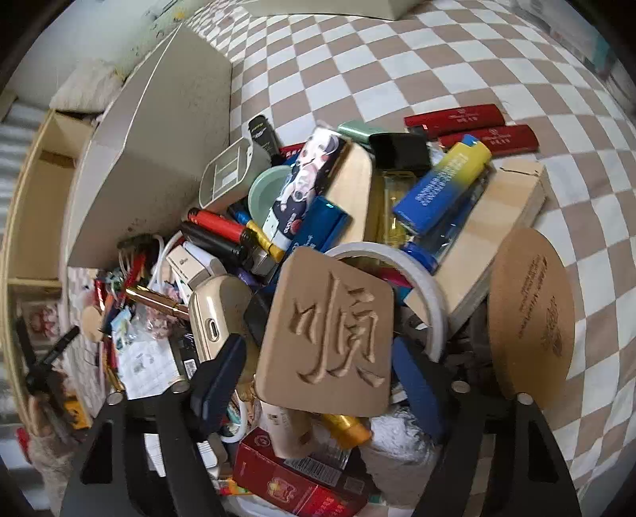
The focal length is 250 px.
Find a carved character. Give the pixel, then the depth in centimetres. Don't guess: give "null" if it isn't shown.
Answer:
(330, 334), 10.9 cm
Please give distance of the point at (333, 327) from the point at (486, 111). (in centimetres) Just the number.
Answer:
18.4
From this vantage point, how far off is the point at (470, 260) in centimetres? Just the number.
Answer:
11.0
